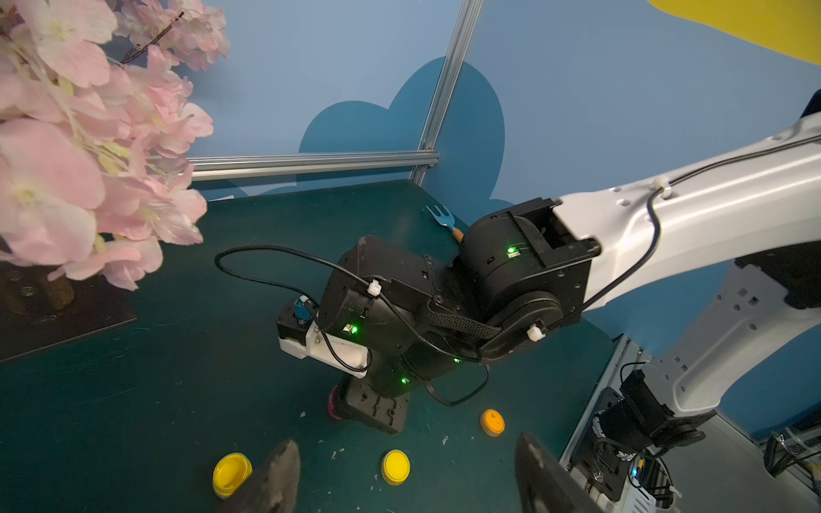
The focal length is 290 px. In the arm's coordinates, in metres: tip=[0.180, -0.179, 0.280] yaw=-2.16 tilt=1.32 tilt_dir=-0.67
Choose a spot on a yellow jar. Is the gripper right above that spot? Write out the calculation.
Yellow jar: pixel (231, 473)
Where the gripper would land: below the image
Error right in the image ≈ -0.095 m
Error up in the image ≈ 0.054 m
Image right, in the arm's axes = (cos(yaw), sin(yaw)) = (cos(-2.16), sin(-2.16)) = (-0.556, -0.831)
Image up, in the arm's axes = (-sin(yaw), cos(yaw)) = (0.831, -0.556)
Move = error right × image right + error up × image up = -0.095 × (-0.556, -0.831) + 0.054 × (0.831, -0.556) = (0.098, 0.049) m
New position = tip + move = (0.180, -0.179) + (0.098, 0.049) = (0.278, -0.130) m
Length of the move = √(0.098² + 0.049²) = 0.110 m
Lined up (within 0.02 m)? 0.110 ≥ 0.02, so no
